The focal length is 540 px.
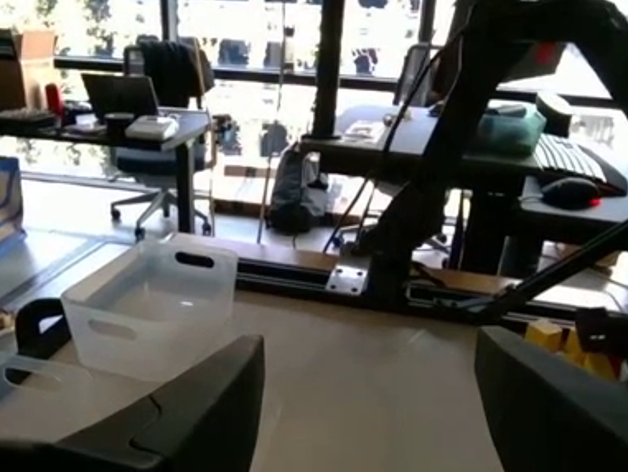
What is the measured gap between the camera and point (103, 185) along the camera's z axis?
358.6 cm

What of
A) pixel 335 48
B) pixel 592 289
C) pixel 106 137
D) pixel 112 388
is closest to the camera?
pixel 112 388

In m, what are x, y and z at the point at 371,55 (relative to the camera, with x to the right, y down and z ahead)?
(0.349, -1.095, 3.309)

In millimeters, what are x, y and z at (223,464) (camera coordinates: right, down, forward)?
(-13, 33, 75)

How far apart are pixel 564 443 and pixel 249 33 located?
11.663 ft

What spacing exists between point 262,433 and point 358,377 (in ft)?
0.446

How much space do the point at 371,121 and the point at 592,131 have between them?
2.632 meters

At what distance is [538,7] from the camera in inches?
21.10

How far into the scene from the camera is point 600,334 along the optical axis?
0.574m

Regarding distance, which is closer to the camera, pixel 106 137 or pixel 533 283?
pixel 533 283

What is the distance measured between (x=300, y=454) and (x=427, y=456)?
11.7 cm

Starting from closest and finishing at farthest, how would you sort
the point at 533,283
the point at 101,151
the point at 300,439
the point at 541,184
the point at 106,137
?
the point at 300,439, the point at 533,283, the point at 541,184, the point at 106,137, the point at 101,151

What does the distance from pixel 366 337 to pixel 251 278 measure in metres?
0.202

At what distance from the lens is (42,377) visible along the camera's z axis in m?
0.546

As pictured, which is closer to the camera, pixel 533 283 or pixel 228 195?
pixel 533 283

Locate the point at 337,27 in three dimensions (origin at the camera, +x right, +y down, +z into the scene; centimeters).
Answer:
(4.2, -38.1, 99.7)

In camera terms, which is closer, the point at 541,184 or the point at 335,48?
the point at 335,48

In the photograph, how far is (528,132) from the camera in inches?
41.13

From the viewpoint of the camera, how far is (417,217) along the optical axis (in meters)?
0.684

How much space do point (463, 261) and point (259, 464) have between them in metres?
0.699

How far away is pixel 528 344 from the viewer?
0.316ft

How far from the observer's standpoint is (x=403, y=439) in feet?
1.633

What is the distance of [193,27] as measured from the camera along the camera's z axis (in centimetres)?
338.4
